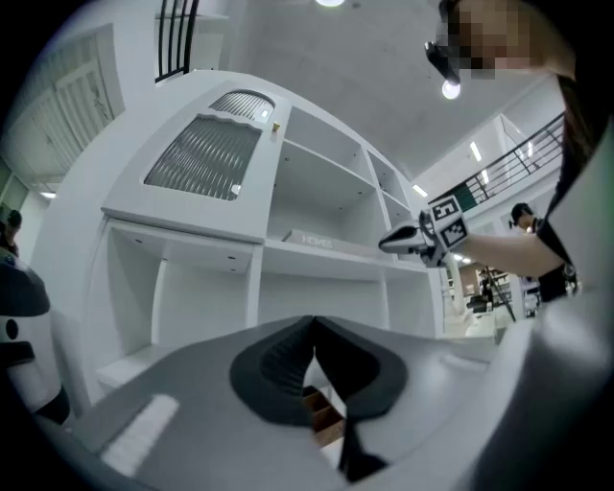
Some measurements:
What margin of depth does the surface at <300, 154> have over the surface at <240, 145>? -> 0.14 metres
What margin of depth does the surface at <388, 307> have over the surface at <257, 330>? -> 0.62 metres
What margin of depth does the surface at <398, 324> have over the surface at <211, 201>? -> 0.42 metres
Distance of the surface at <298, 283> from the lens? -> 0.52 metres
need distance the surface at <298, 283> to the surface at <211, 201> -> 0.40 metres
